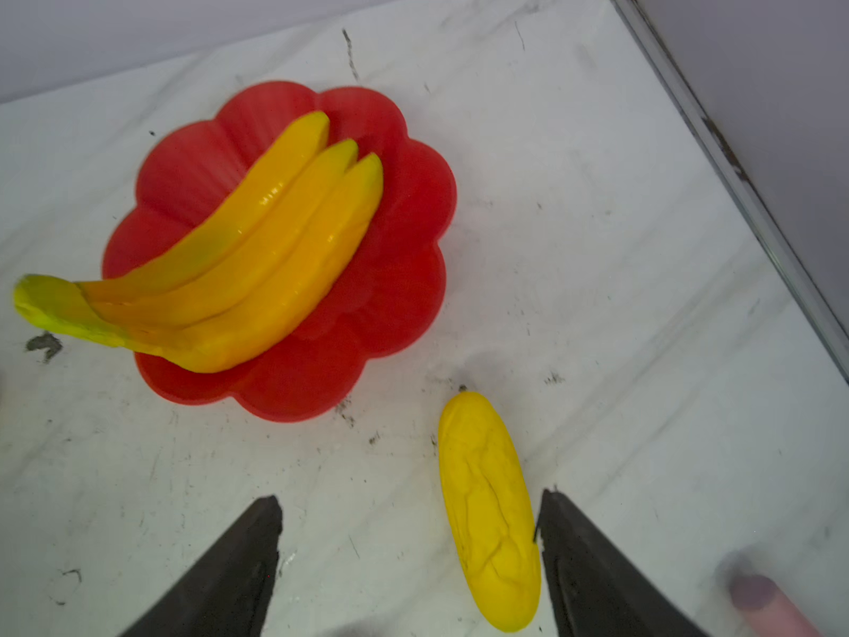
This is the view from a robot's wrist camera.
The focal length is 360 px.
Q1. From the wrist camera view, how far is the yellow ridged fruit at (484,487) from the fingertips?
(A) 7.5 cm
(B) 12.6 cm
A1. B

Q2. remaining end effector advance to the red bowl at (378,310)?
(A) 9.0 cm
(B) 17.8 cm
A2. B

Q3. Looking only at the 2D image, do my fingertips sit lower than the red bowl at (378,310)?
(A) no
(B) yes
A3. B

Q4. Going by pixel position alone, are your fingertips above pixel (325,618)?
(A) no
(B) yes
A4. B

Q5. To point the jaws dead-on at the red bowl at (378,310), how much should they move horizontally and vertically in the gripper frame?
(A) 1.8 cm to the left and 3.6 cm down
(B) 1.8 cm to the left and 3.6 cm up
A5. A

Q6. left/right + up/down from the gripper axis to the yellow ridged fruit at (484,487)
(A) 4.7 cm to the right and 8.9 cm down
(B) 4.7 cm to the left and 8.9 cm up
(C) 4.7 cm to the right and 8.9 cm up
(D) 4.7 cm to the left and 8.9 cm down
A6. A

